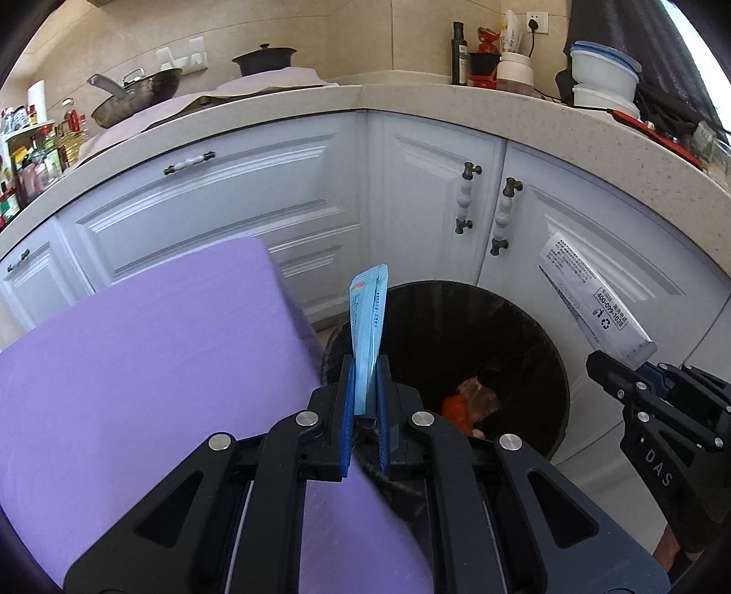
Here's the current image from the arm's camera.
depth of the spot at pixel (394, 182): 589 mm
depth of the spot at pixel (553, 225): 287 mm
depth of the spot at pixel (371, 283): 152 mm
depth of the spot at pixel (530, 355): 309 mm
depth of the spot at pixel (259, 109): 447 mm
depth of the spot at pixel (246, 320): 222 mm
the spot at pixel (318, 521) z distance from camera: 110 mm
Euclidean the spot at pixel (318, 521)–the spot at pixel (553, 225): 371 mm
